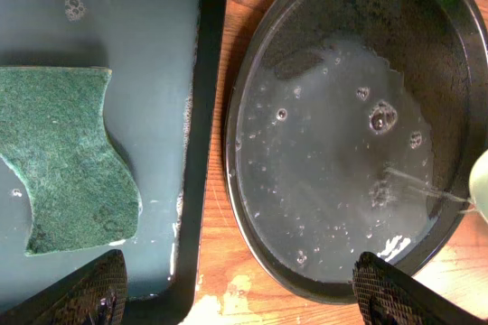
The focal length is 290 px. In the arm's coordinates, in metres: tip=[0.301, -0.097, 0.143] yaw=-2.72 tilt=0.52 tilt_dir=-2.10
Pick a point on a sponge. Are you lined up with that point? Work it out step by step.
Sponge: at (38, 102)
Where the gripper would land: (158, 177)
Error right in the picture ~ -0.075 m
Error up in the picture ~ 0.055 m
Picture right, in the arm's axes = (cos(yaw), sin(yaw)) = (cos(-2.72), sin(-2.72)) = (-0.912, -0.409)
Picture up, in the arm's axes = (-sin(yaw), cos(yaw)) = (0.409, -0.912)
Move = error right * picture right + error up * picture up = -0.075 * (-0.912, -0.409) + 0.055 * (0.409, -0.912) = (0.091, -0.019) m
Goal = tip + move = (0.301, -0.097) + (0.091, -0.019) = (0.392, -0.116) m
Distance to move = sqrt(0.091**2 + (-0.019)**2) = 0.093 m
Lined up (within 0.02 m)? 0.093 >= 0.02, so no
